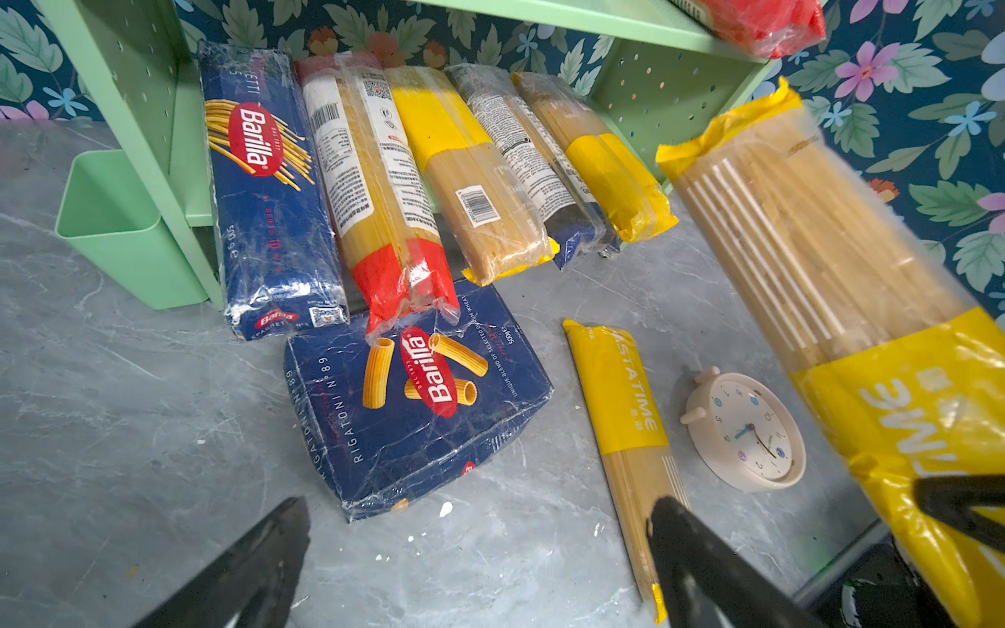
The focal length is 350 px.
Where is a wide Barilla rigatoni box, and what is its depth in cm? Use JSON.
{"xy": [395, 437], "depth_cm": 27.6}
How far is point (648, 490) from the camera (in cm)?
34.0
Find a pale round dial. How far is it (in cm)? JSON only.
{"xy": [748, 424], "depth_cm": 41.0}
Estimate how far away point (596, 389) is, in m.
0.394
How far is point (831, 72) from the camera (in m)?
0.530
